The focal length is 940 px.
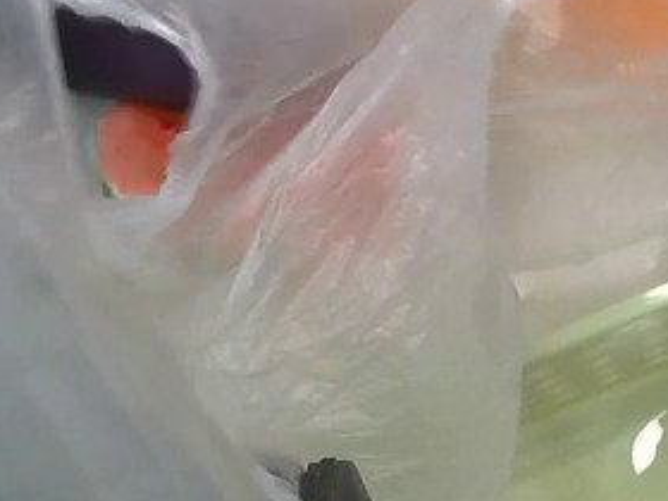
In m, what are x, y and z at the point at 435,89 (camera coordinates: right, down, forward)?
(0.024, -0.037, 0.227)

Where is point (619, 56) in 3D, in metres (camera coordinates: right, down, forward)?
(0.077, -0.052, 0.260)

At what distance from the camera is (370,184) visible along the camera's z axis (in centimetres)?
21.3

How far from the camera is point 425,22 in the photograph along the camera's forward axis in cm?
23.5

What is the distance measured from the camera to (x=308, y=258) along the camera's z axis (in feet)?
0.66

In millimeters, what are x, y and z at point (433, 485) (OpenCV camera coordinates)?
(22, 51, 200)

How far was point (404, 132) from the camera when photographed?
22.0 centimetres

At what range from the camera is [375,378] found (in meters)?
0.20

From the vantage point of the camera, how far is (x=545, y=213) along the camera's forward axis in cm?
25.7

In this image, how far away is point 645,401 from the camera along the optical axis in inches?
11.41

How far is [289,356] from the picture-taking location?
7.53 inches

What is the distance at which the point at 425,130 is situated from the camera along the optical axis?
0.726 feet
